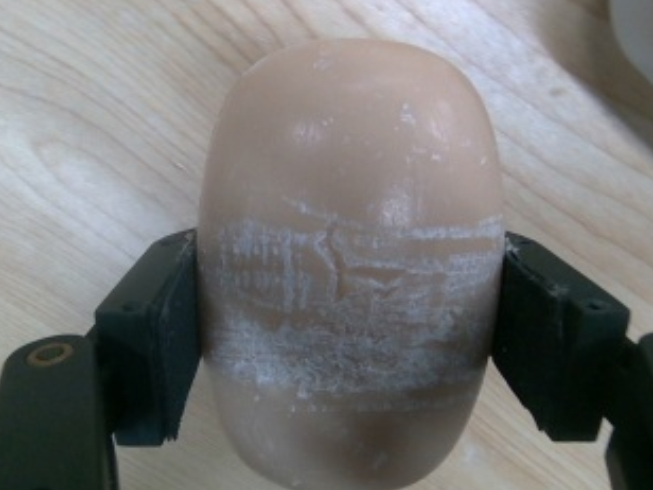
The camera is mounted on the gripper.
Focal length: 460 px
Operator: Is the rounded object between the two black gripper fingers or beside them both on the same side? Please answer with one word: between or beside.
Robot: Between
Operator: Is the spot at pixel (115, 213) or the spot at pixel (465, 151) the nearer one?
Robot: In this photo, of the spot at pixel (115, 213) and the spot at pixel (465, 151), the one closer to the camera is the spot at pixel (465, 151).
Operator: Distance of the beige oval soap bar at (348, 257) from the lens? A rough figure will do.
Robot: From where the picture was taken, the beige oval soap bar at (348, 257) is about 65 millimeters away.
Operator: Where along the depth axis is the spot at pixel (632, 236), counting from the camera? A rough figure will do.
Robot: Looking through the camera, the spot at pixel (632, 236) is about 128 millimeters away.
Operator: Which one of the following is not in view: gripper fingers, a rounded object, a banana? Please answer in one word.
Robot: Banana
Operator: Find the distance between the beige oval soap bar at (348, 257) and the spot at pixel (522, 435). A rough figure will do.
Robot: Taking depth into account, the beige oval soap bar at (348, 257) and the spot at pixel (522, 435) are 125 millimeters apart.
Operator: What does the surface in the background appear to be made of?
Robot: Light-coloured wood
